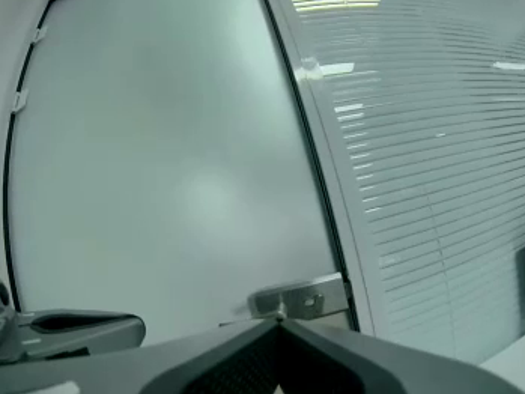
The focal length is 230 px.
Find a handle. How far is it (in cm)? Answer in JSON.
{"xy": [301, 297], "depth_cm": 36.9}
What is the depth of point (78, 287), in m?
0.40
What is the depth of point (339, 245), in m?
0.38
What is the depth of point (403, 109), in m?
0.41
